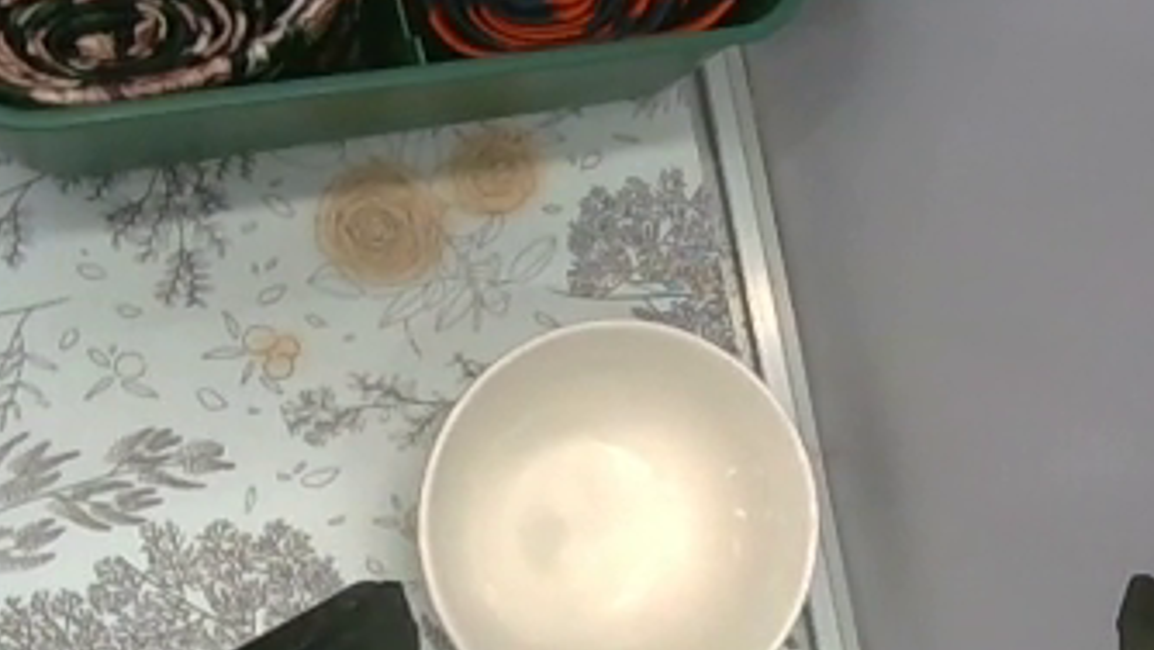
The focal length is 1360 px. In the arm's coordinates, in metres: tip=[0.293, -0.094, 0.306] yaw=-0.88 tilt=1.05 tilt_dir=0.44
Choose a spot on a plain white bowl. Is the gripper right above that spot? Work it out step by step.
Plain white bowl: pixel (616, 496)
Spot straight below the gripper: (395, 602)
Gap right in the picture ≈ 0.068 m
Gap up in the picture ≈ 0.036 m
Picture right, in the arm's axes = (cos(yaw), sin(yaw)) = (cos(-0.88), sin(-0.88)) = (0.637, -0.771)
Picture up, in the arm's axes = (-sin(yaw), cos(yaw)) = (0.771, 0.637)
Move = gap right * picture right + gap up * picture up = 0.068 * (0.637, -0.771) + 0.036 * (0.771, 0.637) = (0.071, -0.029) m
Goal = tip + move = (0.293, -0.094) + (0.071, -0.029) = (0.364, -0.123) m
Length of the move = sqrt(0.071^2 + (-0.029)^2) = 0.077 m
Lined up (within 0.02 m)? 0.077 >= 0.02, so no
